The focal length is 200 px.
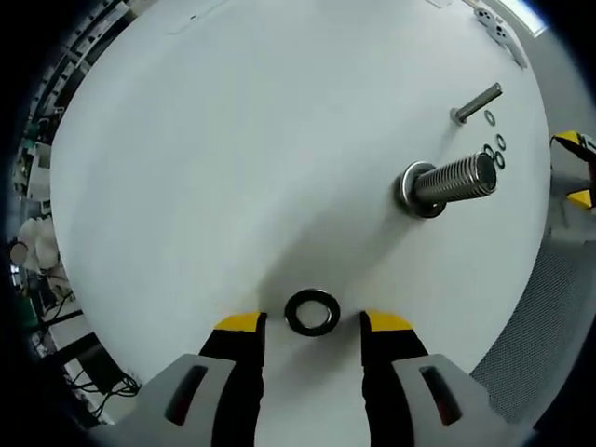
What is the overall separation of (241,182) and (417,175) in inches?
4.38

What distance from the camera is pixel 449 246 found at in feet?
0.39

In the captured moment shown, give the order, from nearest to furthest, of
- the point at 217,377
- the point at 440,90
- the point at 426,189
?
1. the point at 217,377
2. the point at 426,189
3. the point at 440,90

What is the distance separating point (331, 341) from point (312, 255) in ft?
0.21

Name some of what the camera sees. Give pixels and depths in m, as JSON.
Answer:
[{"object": "black washer", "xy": [311, 313], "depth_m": 0.121}, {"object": "white table", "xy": [233, 168], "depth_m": 0.120}, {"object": "thick threaded stud", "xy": [456, 177], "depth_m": 0.065}]

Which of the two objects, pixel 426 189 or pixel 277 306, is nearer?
pixel 426 189

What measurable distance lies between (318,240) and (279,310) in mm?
53

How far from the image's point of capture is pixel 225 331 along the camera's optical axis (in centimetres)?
7.8

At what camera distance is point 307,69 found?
0.12m

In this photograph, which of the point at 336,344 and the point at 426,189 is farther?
the point at 336,344

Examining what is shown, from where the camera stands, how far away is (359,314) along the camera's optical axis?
0.12 m

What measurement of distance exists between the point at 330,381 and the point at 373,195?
147 millimetres

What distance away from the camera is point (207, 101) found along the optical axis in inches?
4.71

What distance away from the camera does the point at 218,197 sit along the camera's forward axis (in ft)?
0.40

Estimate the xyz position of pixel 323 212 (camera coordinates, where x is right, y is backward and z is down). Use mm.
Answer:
(9, -120, -9)

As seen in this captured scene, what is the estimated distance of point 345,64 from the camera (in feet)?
0.39

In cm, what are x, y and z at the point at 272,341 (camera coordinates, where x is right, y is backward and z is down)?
(-2.6, -12.2, 8.2)

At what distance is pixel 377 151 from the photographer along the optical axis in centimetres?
11.9
